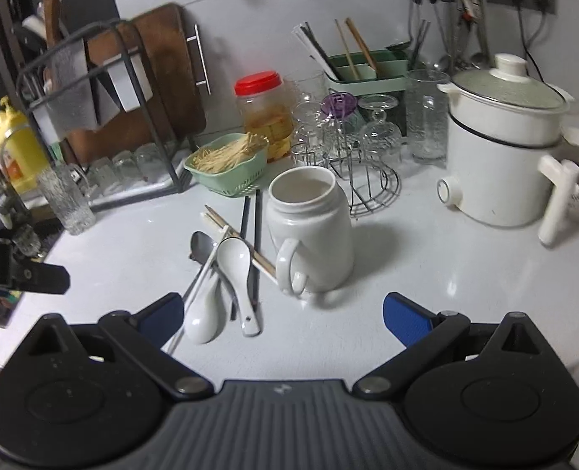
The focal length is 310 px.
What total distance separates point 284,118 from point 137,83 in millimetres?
290

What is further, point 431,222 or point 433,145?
point 433,145

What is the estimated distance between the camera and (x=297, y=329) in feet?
1.068

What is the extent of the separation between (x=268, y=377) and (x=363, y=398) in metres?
0.260

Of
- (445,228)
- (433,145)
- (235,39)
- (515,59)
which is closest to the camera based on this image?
(515,59)

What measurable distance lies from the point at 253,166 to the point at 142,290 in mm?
277

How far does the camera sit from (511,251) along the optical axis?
1.077ft

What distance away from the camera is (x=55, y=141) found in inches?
20.05

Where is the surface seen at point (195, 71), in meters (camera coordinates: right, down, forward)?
(-0.191, -0.330, 0.547)

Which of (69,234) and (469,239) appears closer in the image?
(469,239)

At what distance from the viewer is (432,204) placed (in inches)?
16.79

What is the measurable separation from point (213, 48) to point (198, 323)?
1.771ft

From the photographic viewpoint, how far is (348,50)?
0.500m

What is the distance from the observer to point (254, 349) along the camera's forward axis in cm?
31.6

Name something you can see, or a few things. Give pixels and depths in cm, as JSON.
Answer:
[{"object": "white pot", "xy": [502, 142], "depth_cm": 28.1}, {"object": "green utensil holder", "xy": [367, 75], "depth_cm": 51.8}, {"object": "white handled jar", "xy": [311, 230], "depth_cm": 29.0}]

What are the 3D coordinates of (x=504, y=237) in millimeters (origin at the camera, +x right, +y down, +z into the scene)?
(290, 8, 346)

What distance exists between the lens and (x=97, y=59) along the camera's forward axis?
519mm

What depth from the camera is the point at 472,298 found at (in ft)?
0.982
